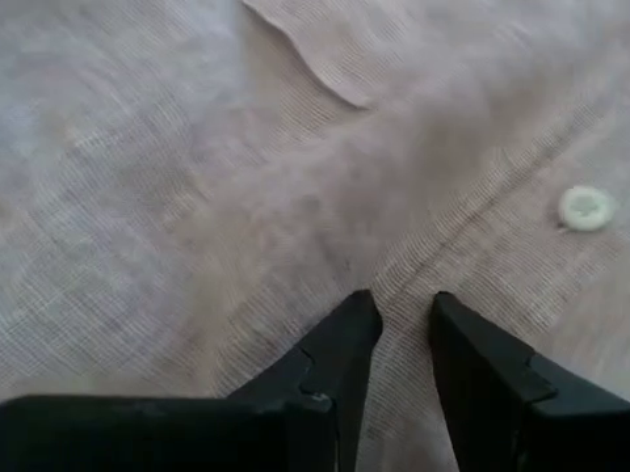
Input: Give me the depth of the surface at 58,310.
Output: approximately 10.2cm
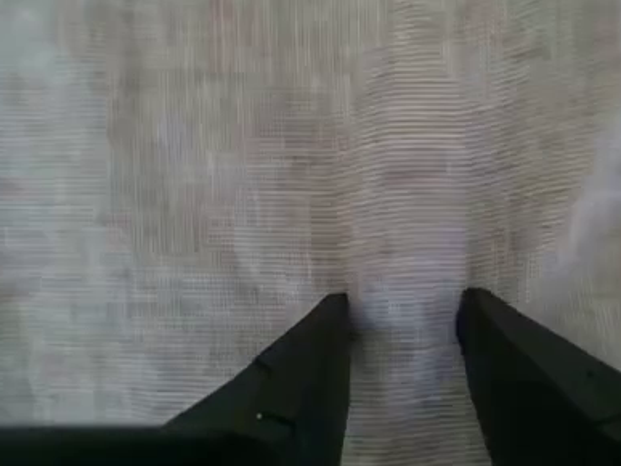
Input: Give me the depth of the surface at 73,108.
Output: approximately 11.6cm
